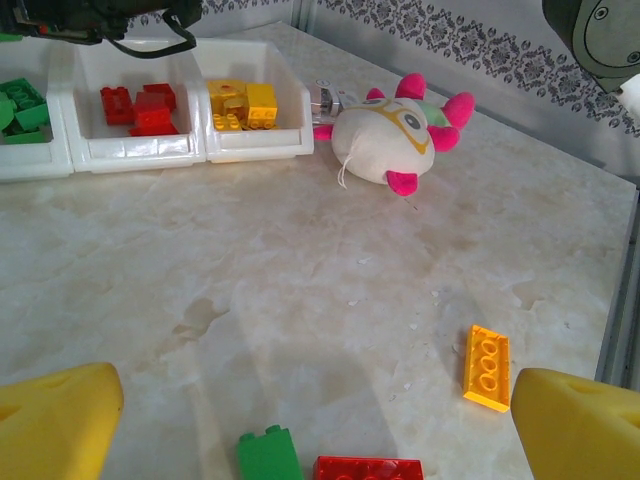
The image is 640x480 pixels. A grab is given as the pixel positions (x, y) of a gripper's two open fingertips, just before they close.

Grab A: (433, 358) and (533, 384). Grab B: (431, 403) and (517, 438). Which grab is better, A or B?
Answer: A

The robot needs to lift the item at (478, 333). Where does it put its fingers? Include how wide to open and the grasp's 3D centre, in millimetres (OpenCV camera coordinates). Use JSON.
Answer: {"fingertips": [[450, 355], [516, 381]], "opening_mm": 54, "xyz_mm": [136, 100, 313]}

